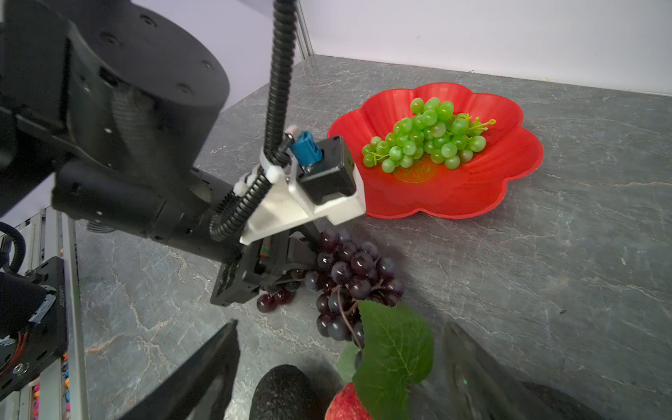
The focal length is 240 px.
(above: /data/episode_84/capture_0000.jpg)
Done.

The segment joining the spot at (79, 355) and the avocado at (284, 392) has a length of 286 mm.
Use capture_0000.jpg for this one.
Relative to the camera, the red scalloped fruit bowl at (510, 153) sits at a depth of 269 mm.
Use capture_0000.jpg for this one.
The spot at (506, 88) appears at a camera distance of 399 mm.
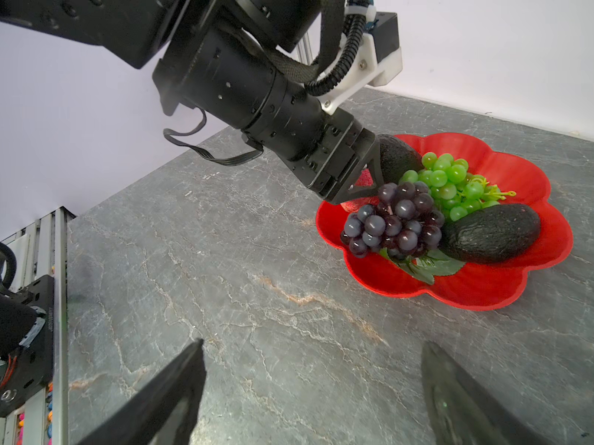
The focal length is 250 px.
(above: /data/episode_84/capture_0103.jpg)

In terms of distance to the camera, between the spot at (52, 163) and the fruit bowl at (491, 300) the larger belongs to the spot at (52, 163).
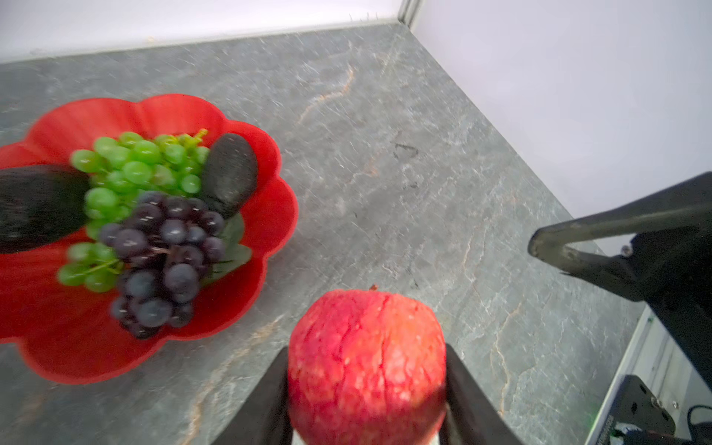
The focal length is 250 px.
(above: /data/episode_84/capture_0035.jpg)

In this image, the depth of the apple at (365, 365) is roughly 65 mm.
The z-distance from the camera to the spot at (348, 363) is 66 mm.
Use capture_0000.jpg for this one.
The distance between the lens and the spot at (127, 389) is 238 mm.
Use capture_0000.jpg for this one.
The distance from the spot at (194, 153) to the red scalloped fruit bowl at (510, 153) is 309 mm.
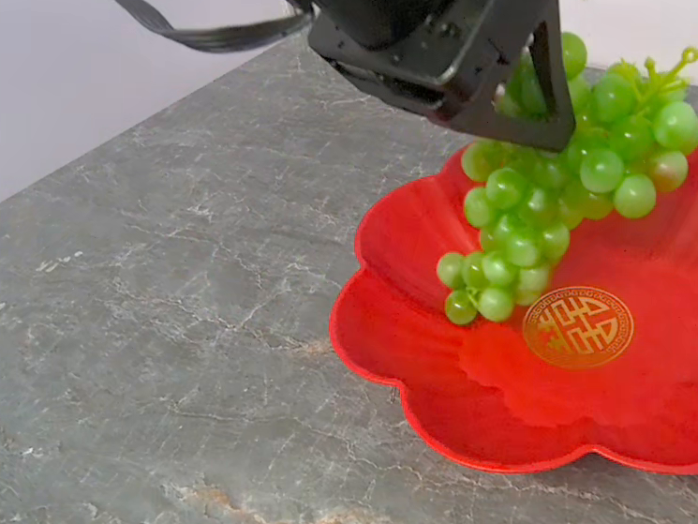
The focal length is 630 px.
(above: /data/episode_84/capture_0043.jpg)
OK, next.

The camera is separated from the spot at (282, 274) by 445 mm.
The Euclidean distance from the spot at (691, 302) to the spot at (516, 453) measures 143 mm.
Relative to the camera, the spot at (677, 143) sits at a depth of 248 mm.
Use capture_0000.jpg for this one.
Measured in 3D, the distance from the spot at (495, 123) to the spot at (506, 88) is 182 mm.
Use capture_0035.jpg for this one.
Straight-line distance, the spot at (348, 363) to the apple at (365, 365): 5 mm.
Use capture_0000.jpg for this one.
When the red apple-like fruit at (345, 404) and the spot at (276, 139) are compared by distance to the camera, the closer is the spot at (276, 139).
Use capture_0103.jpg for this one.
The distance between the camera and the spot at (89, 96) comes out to 510 mm.
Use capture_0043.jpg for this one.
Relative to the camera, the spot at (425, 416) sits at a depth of 262 mm.
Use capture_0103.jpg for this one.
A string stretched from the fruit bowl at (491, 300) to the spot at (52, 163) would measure 769 mm.
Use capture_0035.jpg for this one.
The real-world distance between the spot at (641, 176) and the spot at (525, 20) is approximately 299 mm.
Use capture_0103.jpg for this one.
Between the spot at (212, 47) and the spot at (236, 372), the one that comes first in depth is the spot at (212, 47).
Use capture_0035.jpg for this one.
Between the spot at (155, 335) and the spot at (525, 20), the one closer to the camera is the spot at (155, 335).
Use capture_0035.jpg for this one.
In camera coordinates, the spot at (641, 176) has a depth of 389 mm.
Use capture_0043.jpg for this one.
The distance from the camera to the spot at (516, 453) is 255 mm.
